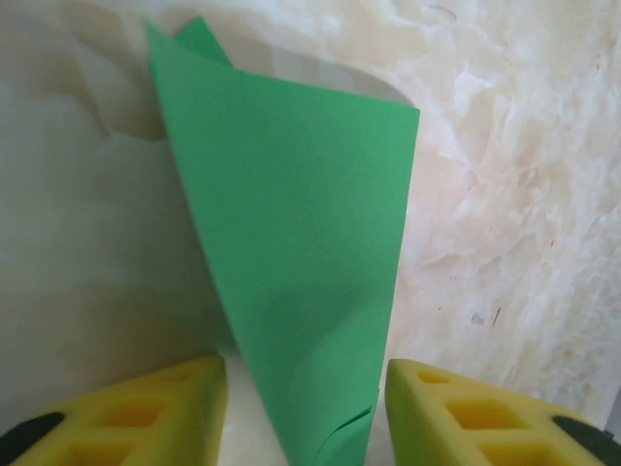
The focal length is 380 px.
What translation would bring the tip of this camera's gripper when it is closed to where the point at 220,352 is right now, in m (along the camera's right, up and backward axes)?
(-0.022, 0.005, -0.001)

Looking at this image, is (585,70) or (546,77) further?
(585,70)

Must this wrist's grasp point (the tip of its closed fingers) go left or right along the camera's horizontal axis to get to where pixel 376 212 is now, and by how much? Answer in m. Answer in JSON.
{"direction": "right", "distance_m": 0.019}

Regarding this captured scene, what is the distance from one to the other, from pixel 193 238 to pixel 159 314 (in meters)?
0.018

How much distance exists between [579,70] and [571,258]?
115 millimetres

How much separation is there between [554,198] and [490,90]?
0.303 ft

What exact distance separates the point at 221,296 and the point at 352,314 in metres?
0.041

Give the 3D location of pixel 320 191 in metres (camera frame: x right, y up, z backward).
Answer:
(0.004, 0.011, -0.090)

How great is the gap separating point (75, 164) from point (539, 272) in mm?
224

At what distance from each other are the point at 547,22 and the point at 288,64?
124 millimetres

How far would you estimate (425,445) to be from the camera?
0.062m

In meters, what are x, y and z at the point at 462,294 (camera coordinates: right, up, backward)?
(0.067, -0.025, -0.162)

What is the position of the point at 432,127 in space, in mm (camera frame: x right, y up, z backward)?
(41, 35, -121)

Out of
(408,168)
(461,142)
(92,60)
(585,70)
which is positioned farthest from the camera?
(585,70)

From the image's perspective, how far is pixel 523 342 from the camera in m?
0.222

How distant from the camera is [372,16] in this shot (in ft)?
0.313

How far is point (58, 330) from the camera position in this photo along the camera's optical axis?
71mm

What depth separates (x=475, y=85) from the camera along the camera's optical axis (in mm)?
129

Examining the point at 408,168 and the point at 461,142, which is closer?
the point at 408,168

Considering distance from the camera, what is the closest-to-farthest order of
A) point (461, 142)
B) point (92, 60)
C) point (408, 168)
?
point (92, 60) < point (408, 168) < point (461, 142)

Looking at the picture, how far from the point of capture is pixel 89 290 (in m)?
0.072

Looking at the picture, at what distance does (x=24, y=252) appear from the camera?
6.4 centimetres

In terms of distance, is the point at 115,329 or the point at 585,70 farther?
the point at 585,70

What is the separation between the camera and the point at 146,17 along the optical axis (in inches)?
2.59

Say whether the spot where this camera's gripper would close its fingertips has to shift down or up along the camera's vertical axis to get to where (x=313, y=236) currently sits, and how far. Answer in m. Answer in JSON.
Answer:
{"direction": "up", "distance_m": 0.034}

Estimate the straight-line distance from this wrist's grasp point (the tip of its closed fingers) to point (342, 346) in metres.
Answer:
0.019

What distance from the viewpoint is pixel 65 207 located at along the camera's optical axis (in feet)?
0.217
